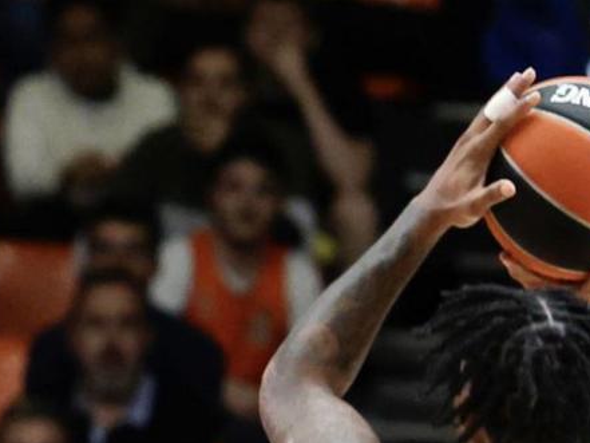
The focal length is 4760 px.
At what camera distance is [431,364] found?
802 cm

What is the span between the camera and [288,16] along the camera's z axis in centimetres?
2011

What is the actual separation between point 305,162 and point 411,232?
11348 millimetres

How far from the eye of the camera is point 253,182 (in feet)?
60.1

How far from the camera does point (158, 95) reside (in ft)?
65.3

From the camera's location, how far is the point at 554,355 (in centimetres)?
775

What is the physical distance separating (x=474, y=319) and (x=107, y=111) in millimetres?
11890

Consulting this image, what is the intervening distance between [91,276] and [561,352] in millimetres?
9670

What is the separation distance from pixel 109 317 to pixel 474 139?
9.06m

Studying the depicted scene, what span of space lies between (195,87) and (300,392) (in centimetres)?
1124

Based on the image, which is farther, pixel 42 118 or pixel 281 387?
pixel 42 118

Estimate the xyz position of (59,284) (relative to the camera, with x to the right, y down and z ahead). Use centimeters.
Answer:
(-93, 25, 1889)

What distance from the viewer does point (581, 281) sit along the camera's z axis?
8.26 meters

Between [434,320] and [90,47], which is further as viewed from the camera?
[90,47]

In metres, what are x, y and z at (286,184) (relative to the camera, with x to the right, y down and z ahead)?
(-0.03, -0.15, 18.94)

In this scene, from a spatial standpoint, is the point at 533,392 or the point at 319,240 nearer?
the point at 533,392

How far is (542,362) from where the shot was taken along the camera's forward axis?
7.73m

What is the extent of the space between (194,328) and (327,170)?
6.42 ft

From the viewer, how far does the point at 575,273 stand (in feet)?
27.1

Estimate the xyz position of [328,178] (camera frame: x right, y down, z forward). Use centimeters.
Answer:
(14, -18, 1947)

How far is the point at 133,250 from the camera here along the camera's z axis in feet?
58.7
